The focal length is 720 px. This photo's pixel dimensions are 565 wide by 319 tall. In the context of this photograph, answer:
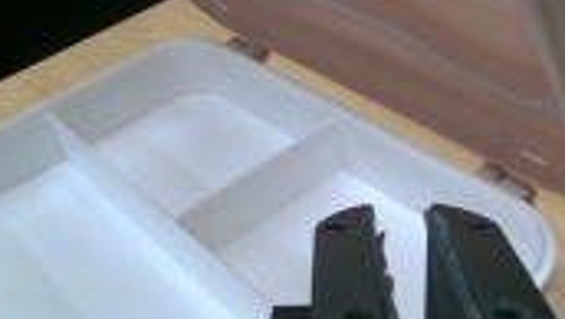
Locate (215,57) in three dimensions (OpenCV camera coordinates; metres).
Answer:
(-0.030, -0.046, 0.335)

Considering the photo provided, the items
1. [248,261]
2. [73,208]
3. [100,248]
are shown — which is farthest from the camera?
[73,208]

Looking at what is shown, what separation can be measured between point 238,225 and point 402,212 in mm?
60

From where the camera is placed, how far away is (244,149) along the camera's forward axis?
1.022 ft

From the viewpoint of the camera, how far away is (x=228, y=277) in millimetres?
228

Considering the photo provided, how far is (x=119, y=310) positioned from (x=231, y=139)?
0.098 meters

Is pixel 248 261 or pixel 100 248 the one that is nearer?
pixel 248 261

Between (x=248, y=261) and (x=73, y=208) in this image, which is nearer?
(x=248, y=261)

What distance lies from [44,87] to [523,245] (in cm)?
49.1

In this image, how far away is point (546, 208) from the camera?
39.1 centimetres

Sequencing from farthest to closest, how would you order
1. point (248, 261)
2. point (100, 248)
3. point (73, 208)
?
1. point (73, 208)
2. point (100, 248)
3. point (248, 261)

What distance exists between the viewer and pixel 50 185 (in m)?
0.313

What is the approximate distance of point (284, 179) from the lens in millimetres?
270

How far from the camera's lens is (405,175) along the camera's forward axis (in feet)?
0.835

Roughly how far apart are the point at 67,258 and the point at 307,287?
9.6 centimetres

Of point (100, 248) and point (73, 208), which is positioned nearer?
point (100, 248)

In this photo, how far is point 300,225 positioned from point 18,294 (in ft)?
0.346

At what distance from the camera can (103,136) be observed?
0.332 metres

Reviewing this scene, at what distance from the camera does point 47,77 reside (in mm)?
622

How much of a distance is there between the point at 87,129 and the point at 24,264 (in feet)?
0.241

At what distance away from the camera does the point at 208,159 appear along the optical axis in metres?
0.311

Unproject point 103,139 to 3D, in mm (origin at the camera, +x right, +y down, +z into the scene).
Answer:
(-80, -8, 332)

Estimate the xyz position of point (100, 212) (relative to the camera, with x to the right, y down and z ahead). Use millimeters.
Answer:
(-73, 22, 294)
